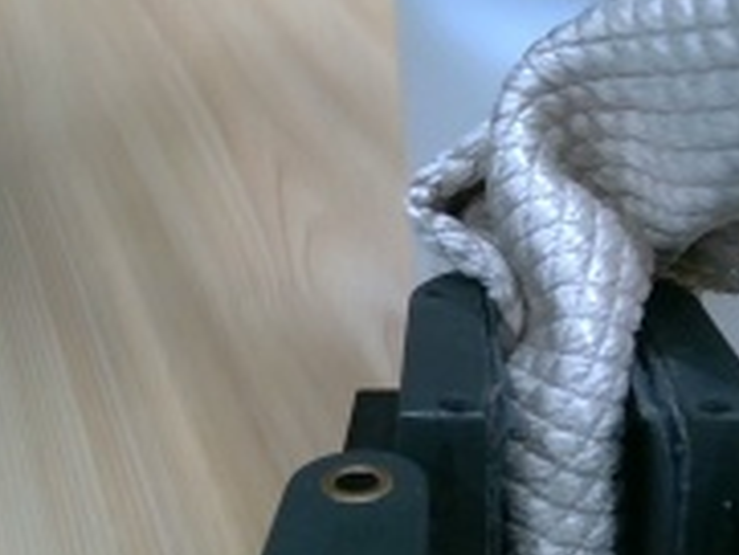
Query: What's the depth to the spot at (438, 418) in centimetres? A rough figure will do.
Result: 7
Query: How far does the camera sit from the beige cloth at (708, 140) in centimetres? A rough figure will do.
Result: 8
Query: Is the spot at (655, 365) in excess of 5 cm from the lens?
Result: yes
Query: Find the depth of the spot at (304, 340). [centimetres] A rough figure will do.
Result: 23
